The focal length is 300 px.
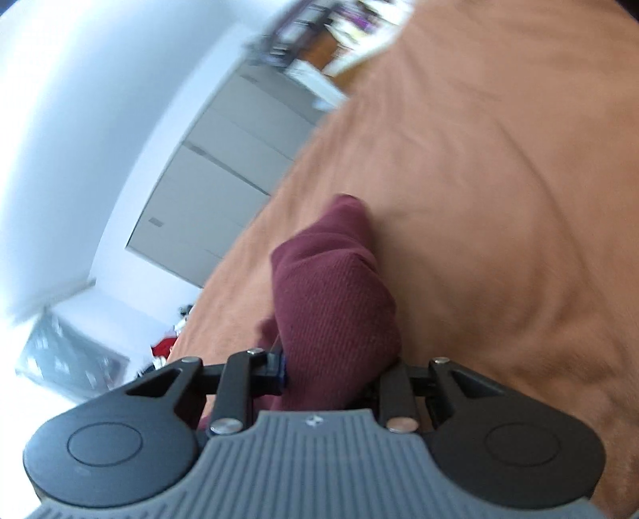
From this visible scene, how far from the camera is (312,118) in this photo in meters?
2.63

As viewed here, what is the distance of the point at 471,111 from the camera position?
26.7cm

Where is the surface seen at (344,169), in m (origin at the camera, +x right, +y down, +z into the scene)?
(0.042, -0.158, 0.453)

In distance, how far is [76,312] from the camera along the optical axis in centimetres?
219.0

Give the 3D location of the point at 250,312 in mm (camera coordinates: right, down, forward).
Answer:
(-110, 71, 467)

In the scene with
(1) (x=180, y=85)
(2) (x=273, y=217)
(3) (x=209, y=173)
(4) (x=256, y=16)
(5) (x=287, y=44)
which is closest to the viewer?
(2) (x=273, y=217)

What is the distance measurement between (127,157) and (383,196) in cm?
272.3

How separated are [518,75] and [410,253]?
0.796ft

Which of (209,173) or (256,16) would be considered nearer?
(256,16)

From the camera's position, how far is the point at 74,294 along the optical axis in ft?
7.64

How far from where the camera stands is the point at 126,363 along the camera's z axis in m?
2.27

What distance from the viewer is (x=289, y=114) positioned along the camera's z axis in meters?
2.56

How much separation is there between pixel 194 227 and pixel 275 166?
40.25 inches

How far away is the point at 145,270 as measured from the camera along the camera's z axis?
283.9 centimetres

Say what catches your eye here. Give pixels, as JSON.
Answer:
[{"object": "maroon sweatpants", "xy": [336, 304]}]

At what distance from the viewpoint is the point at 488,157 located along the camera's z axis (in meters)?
0.22

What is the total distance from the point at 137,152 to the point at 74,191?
0.76 meters

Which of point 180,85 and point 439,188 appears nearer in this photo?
point 439,188
